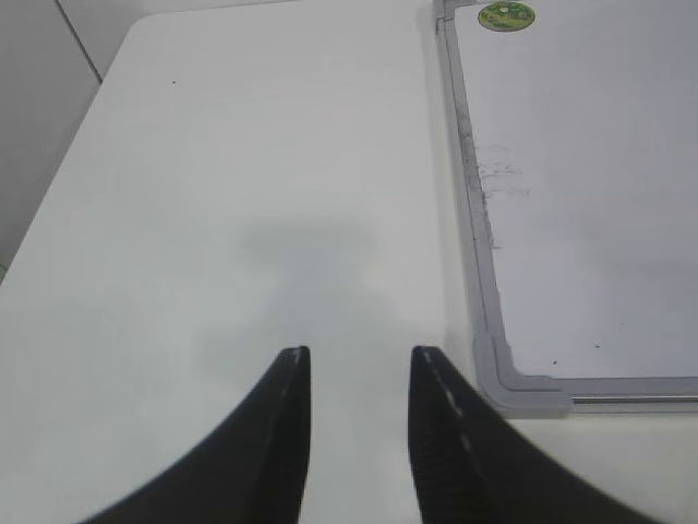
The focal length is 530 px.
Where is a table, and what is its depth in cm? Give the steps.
Location: (240, 197)
Endpoints: (13, 262), (461, 262)
Size in the image = 461 − 13 = 448 px
Real size ≈ 34.1 cm
Distance from the camera = focal length × real size / size in the image = 530 × 34.1 / 448 = 40.3 cm
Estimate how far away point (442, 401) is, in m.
0.092
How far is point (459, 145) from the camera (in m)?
0.439
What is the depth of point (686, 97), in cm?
44.3
